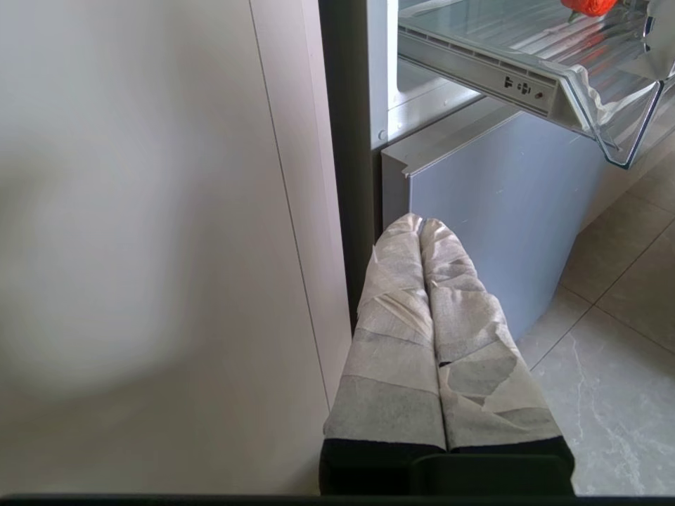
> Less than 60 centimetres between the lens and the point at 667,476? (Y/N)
N
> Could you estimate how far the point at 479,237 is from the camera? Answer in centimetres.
roughly 67.6 centimetres
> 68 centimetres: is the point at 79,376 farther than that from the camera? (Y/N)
N
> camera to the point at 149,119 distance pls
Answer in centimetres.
roughly 35.3 centimetres
